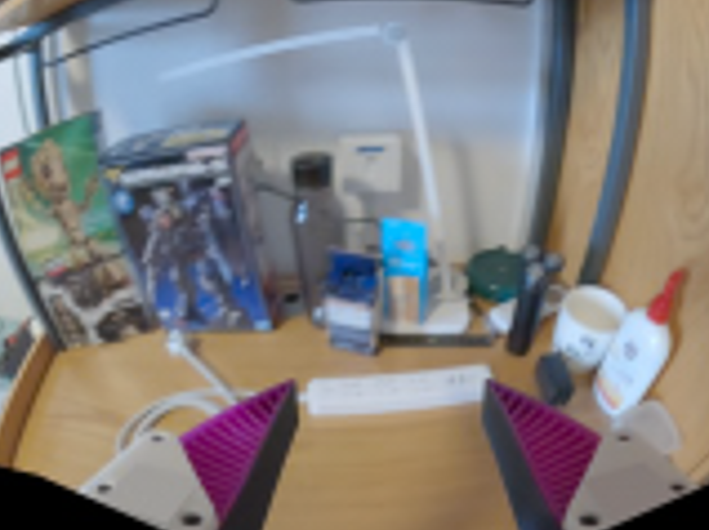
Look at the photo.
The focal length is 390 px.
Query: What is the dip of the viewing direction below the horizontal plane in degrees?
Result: 35 deg
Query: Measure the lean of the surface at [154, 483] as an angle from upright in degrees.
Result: 60 deg
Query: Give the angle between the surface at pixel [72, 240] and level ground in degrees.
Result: 84 deg
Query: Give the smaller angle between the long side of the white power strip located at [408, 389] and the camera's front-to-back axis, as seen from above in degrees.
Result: 88 deg
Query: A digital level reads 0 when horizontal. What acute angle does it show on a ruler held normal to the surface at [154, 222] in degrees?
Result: 3 deg
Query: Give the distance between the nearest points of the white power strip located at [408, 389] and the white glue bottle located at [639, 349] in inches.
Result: 5.5 inches
